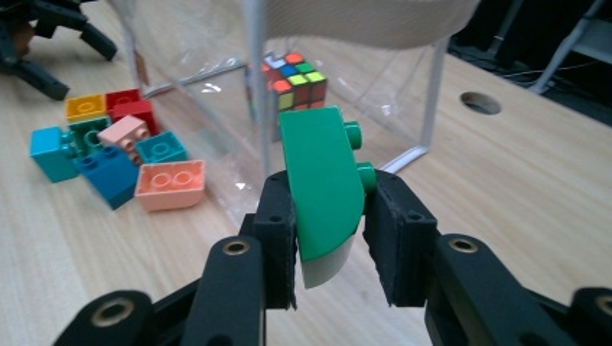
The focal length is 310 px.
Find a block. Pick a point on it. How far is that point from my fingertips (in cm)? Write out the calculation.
Where the fingertips would meet: pixel (330, 197), depth ≈ 11.2 cm
Block: pixel (171, 182), depth ≈ 23.8 cm
Ahead = object depth - fingertip depth = 23.8 - 11.2 = 12.6 cm
Right of the fingertips ≈ -11.1 cm
Down from the fingertips ≈ -0.2 cm
Straight-line distance = sqrt(ahead^2 + right^2 + down^2) = sqrt(12.6^2 + (-11.1)^2 + (-0.2)^2) = 16.8 cm
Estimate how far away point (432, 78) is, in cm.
26.9
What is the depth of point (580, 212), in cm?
27.4
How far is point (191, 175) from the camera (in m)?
0.24
